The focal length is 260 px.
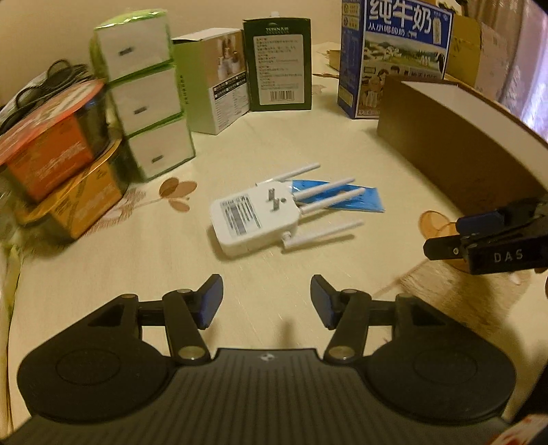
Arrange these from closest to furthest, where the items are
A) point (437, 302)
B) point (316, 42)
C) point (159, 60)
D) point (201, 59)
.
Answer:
point (437, 302) → point (159, 60) → point (201, 59) → point (316, 42)

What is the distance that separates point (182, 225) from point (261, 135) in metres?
0.230

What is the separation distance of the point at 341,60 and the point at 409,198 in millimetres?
338

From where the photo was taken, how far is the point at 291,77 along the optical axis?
1.503 ft

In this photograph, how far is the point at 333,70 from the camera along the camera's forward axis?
0.750 meters

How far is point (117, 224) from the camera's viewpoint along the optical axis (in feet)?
1.019

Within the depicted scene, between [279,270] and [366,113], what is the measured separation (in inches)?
15.41

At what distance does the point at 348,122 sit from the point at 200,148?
28.9cm

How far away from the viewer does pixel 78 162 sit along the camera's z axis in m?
0.257

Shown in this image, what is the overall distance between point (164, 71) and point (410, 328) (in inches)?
14.51

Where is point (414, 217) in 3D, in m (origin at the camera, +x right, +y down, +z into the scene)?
(0.187, 0.000, 0.286)

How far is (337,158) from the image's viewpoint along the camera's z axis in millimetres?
380

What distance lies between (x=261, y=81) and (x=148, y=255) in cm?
39.4

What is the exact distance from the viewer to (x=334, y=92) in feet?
1.919

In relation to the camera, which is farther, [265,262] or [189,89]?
[189,89]

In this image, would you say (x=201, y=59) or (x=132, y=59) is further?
(x=201, y=59)

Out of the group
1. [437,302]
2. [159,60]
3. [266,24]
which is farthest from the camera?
[266,24]

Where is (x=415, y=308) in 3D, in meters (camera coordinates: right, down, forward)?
(0.055, 0.034, 0.079)

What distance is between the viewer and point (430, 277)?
8.93 inches

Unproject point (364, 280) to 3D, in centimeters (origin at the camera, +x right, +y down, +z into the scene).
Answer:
(9.6, 6.3, 23.4)

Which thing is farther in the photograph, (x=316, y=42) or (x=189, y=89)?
(x=316, y=42)

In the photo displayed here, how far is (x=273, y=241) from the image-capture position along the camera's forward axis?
0.862 ft

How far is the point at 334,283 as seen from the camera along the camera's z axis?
0.237m
